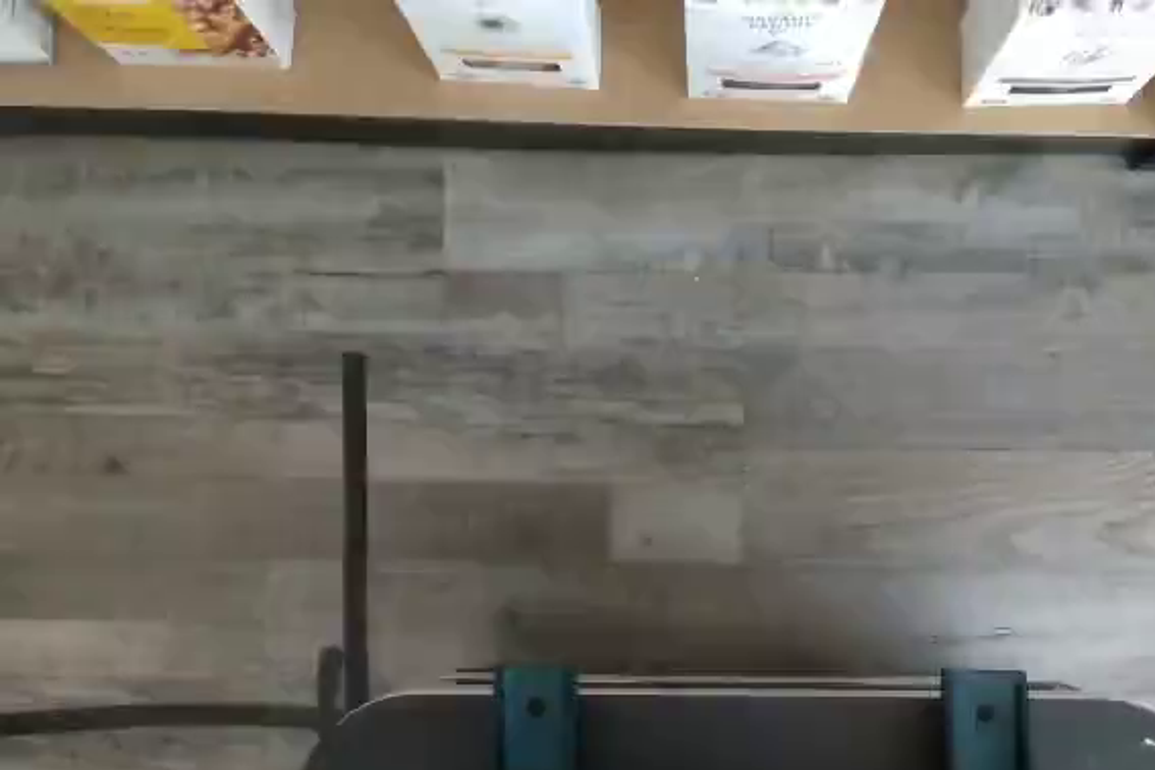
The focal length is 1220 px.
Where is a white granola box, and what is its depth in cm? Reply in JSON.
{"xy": [518, 41], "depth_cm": 83.7}
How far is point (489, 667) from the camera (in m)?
0.98
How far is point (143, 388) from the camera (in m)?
1.00
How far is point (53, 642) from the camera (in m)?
1.00
